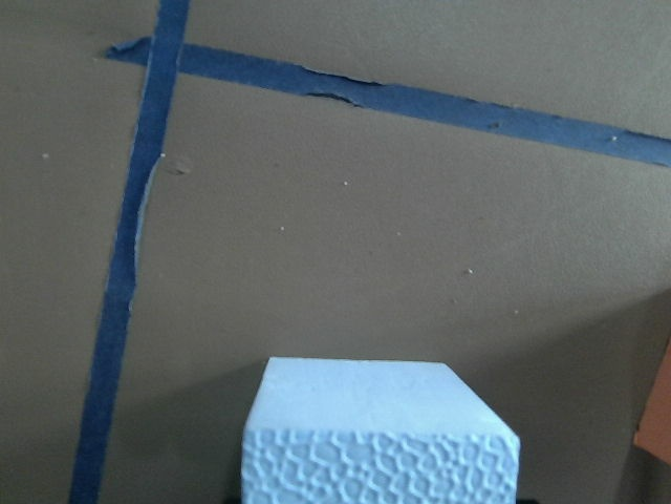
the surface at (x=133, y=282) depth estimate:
6 in
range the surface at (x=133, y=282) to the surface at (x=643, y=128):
7 in
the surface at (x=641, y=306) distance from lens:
7 in
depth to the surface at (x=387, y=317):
6 in
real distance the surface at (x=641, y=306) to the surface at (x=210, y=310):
6 in
